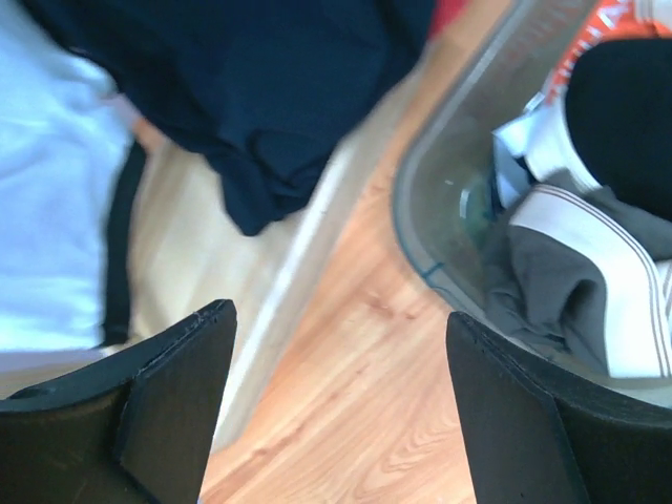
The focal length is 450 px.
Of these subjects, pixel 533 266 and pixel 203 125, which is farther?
pixel 203 125

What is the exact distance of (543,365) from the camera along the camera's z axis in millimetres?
94

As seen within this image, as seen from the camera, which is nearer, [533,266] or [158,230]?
[533,266]

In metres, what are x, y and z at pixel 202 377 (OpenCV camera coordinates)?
(-0.034, 0.032, 0.116)

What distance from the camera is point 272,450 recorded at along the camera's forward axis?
1.579 feet

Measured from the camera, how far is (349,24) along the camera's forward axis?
30.8 cm

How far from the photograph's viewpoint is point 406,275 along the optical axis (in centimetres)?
42.7

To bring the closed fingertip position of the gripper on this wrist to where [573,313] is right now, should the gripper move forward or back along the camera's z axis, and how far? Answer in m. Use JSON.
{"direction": "forward", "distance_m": 0.121}

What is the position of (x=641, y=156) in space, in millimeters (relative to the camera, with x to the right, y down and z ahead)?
(174, -54, 255)

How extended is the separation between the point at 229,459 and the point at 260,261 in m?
0.23

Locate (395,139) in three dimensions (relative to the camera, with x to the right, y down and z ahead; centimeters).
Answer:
(5.7, -10.9, 43.8)

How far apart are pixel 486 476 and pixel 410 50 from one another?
30.8 cm

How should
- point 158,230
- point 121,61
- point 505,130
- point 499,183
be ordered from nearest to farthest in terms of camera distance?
point 505,130 < point 499,183 < point 121,61 < point 158,230

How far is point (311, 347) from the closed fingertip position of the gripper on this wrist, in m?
0.33

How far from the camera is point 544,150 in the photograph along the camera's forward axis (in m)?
0.29

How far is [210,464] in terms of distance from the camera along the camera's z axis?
0.52 metres

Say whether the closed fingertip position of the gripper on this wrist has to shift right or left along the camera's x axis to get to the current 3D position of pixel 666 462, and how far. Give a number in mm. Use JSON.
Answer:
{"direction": "right", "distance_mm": 36}

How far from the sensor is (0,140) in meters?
0.27

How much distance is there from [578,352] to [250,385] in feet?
1.03

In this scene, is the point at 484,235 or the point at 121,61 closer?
the point at 484,235

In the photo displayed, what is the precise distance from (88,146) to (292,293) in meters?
0.22

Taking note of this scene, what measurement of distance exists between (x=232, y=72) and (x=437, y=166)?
0.21 meters

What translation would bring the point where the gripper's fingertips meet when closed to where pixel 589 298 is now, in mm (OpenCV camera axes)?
(143, 7, 106)

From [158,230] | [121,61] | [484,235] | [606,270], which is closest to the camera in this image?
[606,270]

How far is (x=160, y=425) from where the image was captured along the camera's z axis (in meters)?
0.09

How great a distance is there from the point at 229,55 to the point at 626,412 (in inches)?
16.98

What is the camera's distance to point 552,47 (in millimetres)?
378
